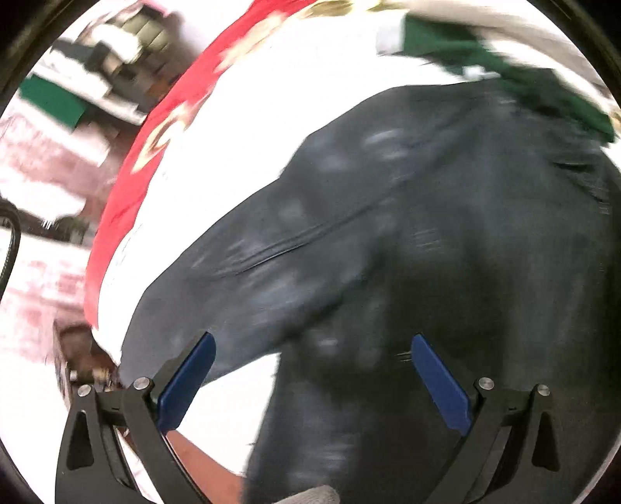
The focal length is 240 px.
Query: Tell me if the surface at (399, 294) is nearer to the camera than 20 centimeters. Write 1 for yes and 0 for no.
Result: 1
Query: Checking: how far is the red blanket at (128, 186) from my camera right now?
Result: The red blanket at (128, 186) sits about 31.5 centimeters away.
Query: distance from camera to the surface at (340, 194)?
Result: Around 15.5 centimeters.
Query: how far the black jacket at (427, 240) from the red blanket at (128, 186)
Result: Around 45.1 centimeters, point to point.
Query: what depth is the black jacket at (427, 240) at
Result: It's about 13.0 centimeters away.
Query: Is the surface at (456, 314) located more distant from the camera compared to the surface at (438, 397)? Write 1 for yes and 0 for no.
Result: 1
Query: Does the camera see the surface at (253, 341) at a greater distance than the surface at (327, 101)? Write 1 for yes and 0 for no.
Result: 0
